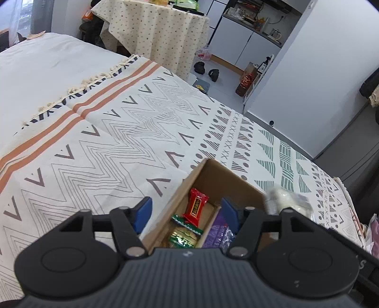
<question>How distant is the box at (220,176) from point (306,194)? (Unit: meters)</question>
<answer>Roughly 0.400 meters.</answer>
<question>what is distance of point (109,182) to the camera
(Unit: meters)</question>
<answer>Roughly 0.285 meters.</answer>
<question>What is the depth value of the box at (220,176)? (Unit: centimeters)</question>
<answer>Roughly 27.6 centimeters.</answer>
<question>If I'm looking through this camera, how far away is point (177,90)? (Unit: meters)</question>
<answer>Roughly 0.570 meters.</answer>
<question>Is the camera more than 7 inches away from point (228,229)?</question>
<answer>Yes.</answer>
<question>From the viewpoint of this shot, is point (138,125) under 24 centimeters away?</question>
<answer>No.</answer>
